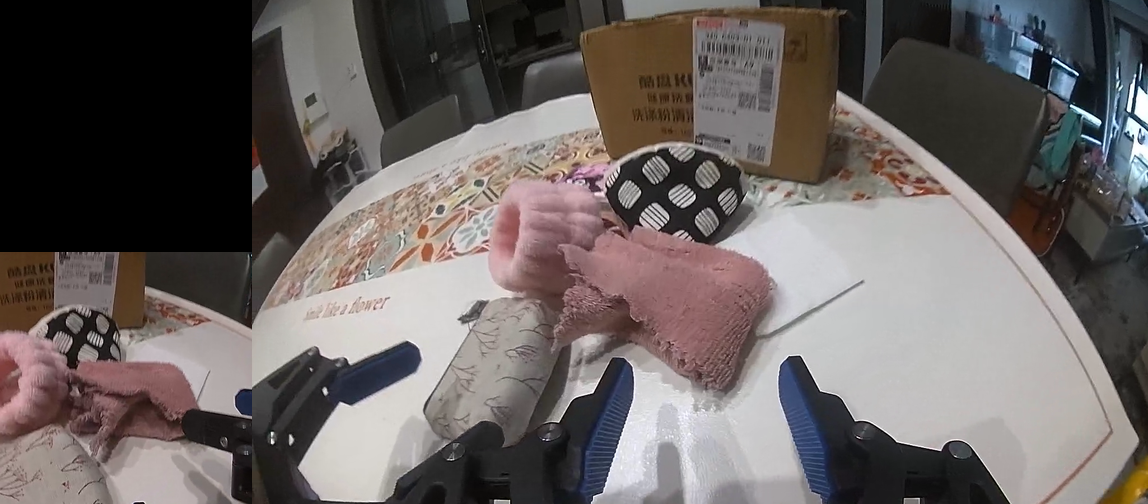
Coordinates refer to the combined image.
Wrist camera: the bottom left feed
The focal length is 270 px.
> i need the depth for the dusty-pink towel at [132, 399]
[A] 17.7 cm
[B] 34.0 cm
[A]
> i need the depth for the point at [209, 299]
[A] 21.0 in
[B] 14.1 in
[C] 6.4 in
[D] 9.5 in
[A]
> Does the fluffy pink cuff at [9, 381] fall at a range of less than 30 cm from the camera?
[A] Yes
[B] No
[A]
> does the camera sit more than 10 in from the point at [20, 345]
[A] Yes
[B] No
[B]
